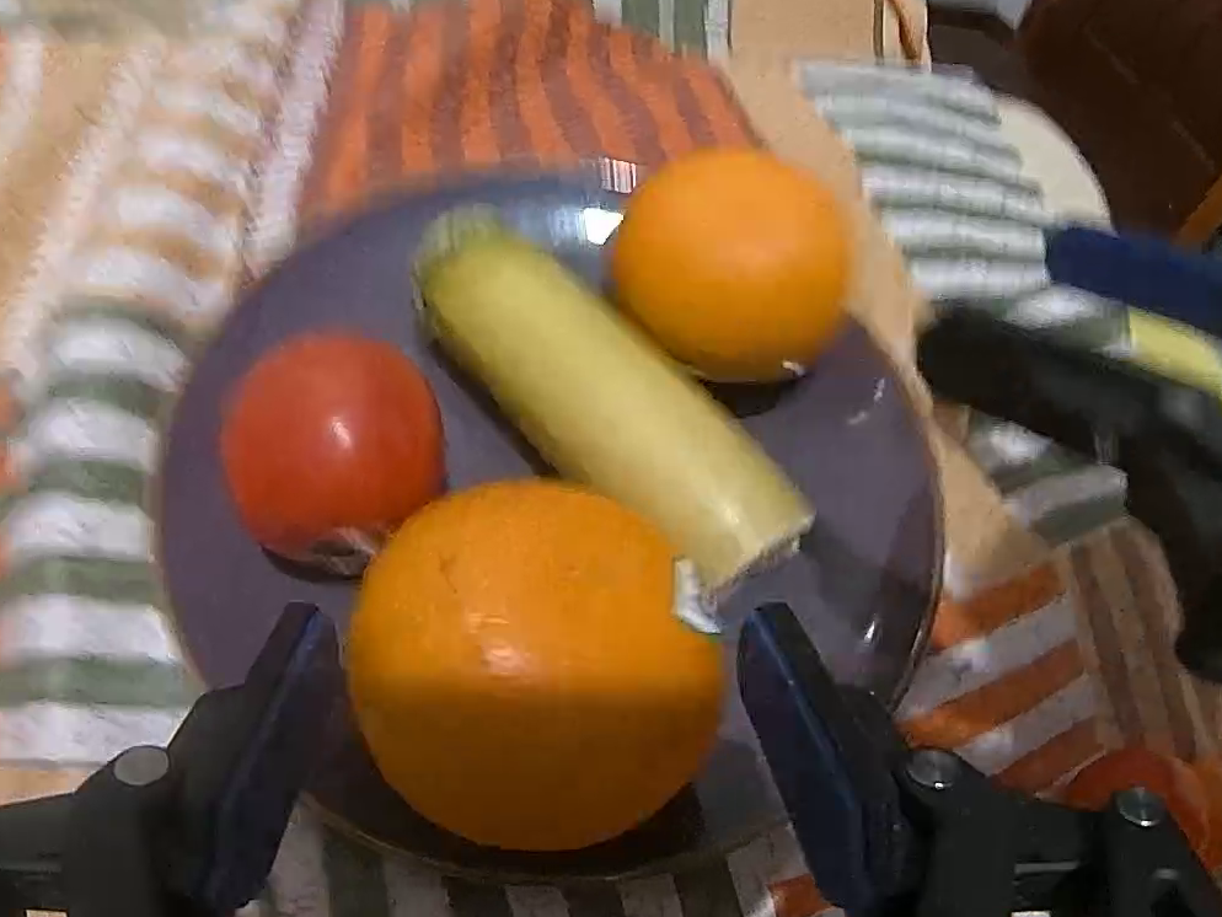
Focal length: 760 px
To crop this photo so the tomato at (335, 443) stays in but the half banana is cut off, which side should I trim from, left or right?
Answer:
right
Would shifting the tomato at (335, 443) to the left, in the camera's view, reduce its clearance from the half banana?
Answer:
no
